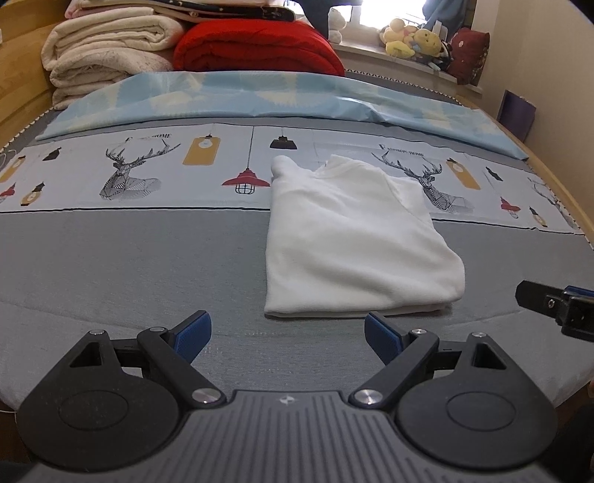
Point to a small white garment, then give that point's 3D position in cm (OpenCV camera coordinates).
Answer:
(356, 238), at (8.1, -1.3, 32.4)

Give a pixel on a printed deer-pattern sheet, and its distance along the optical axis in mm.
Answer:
(141, 175), 454 mm

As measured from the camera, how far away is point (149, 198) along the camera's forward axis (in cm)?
41.1

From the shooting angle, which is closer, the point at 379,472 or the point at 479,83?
the point at 379,472

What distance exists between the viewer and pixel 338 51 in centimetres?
111.5

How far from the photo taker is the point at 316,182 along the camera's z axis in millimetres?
406

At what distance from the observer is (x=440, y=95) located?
3.903ft

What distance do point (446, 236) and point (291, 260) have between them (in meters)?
0.284

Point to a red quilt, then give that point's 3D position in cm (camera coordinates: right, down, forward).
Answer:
[256,48], at (-10.1, -61.9, 69.0)

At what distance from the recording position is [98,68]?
0.642m

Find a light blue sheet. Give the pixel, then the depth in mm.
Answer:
[260, 97], 695 mm

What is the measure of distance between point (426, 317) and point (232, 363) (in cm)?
23.3

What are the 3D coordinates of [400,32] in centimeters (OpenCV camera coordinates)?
(63.0, -123.1, 112.1)

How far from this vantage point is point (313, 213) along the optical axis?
343mm

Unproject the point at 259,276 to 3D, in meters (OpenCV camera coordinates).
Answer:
(-0.036, 0.033, 0.330)

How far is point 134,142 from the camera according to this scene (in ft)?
1.777

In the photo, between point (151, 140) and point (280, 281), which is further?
point (151, 140)

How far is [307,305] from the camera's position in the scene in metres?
0.285

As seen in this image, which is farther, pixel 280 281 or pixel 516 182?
pixel 516 182

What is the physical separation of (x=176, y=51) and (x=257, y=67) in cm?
27.4

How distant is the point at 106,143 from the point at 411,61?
1487 millimetres
